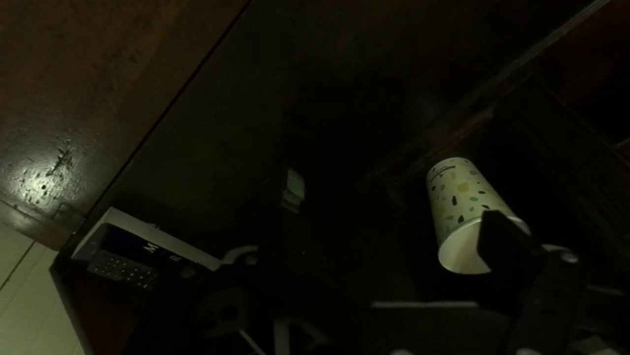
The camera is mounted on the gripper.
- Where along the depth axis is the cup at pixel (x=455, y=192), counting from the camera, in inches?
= 15.0
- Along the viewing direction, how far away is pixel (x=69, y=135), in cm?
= 41.2
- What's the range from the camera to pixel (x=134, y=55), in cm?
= 35.2
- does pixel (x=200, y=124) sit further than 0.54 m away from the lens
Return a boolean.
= False
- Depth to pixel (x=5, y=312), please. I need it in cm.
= 82.8
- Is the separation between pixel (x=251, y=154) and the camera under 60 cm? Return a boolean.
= True
